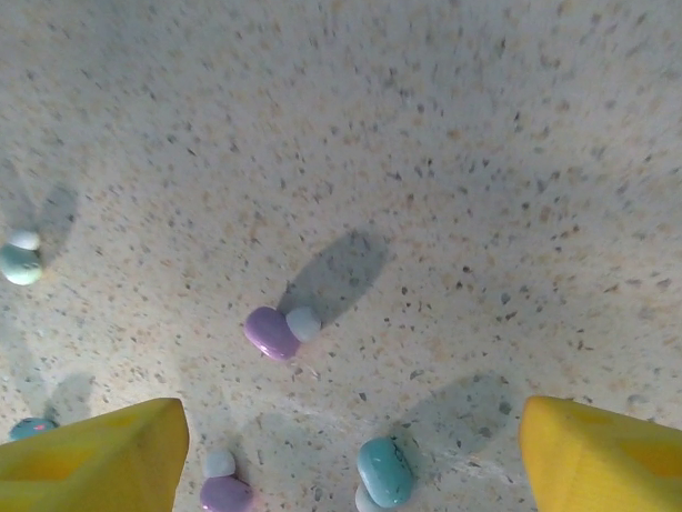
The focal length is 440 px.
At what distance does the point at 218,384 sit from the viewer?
0.576 feet

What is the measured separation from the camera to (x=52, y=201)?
0.21 metres

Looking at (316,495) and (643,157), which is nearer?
(643,157)

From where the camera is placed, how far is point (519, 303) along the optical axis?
129 millimetres

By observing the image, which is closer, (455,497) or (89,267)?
(455,497)

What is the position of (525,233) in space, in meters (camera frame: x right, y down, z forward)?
(0.055, -0.007, 0.128)

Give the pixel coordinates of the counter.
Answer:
(489, 154)

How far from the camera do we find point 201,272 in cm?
17.6

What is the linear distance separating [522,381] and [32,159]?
0.24m

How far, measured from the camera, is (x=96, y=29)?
0.19 m

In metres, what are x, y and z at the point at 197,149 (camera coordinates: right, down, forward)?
(-0.058, -0.043, 0.174)

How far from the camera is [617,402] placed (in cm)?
12.0

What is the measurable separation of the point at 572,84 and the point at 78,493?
0.14 m

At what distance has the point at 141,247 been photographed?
0.19m

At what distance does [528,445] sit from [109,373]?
184 mm

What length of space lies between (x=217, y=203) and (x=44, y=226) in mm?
106

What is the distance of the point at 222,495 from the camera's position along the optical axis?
0.530ft

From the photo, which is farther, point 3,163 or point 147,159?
point 3,163
